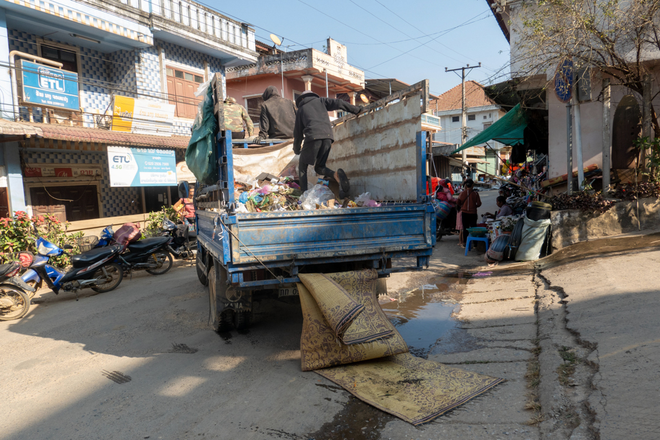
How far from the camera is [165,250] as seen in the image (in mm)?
9023

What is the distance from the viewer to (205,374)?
370cm

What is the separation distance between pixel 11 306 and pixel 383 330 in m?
5.64

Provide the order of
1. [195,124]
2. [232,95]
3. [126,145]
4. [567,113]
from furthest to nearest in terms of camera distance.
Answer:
[232,95] → [126,145] → [567,113] → [195,124]

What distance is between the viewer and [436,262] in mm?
8406

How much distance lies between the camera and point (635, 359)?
9.61 ft

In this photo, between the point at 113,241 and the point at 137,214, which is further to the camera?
the point at 137,214

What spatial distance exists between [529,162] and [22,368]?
18.9m

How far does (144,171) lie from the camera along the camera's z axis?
1094 centimetres

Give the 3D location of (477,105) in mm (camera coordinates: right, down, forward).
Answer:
(15232, -11866, 43844)

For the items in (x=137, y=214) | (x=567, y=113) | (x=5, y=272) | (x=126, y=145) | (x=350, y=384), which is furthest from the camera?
(x=137, y=214)

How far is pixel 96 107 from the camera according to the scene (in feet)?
36.9

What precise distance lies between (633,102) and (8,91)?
1232 cm

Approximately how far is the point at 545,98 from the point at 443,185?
3.20 meters

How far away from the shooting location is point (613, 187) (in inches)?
307

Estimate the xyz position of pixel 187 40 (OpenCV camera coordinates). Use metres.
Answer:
(-4.25, -5.36, 12.62)

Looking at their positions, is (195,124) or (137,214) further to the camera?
(137,214)

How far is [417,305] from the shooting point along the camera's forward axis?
581 centimetres

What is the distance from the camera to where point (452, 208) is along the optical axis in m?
10.8

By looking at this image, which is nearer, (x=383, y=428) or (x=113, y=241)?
(x=383, y=428)

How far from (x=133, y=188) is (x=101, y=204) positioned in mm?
1106

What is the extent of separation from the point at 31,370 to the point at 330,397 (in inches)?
117

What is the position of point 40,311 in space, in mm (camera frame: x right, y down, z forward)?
(-4395, 1392, 6445)
